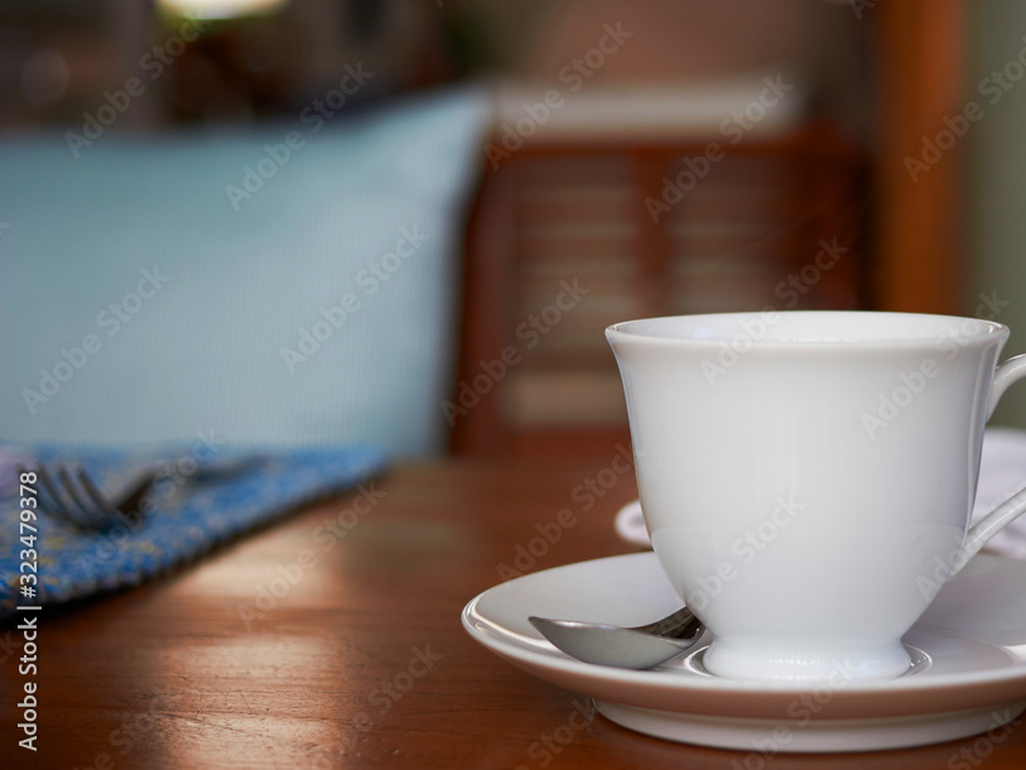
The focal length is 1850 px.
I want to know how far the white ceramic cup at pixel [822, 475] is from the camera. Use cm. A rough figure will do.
40 cm.
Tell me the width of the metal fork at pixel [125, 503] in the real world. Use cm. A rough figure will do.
2 cm.
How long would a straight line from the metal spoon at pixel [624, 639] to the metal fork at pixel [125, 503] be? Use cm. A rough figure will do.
23 cm.
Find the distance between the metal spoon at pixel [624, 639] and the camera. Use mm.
404 mm.
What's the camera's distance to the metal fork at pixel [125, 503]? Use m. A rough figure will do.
0.57 m.
